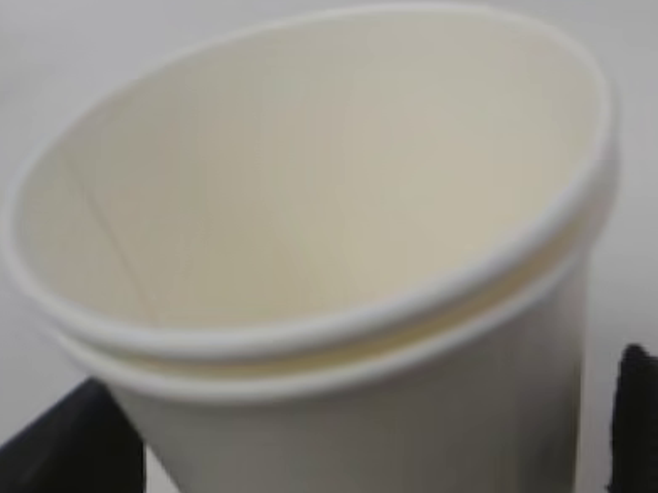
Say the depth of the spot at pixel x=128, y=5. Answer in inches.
Around 17.8 inches.
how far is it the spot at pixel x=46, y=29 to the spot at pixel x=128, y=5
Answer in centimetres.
Around 4.4 centimetres.
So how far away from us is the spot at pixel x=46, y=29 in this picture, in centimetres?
Around 44.7 centimetres.
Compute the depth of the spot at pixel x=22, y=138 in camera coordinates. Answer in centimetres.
Around 33.5 centimetres.
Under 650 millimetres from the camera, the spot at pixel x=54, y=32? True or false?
True.
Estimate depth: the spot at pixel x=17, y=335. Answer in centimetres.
Around 22.9 centimetres.
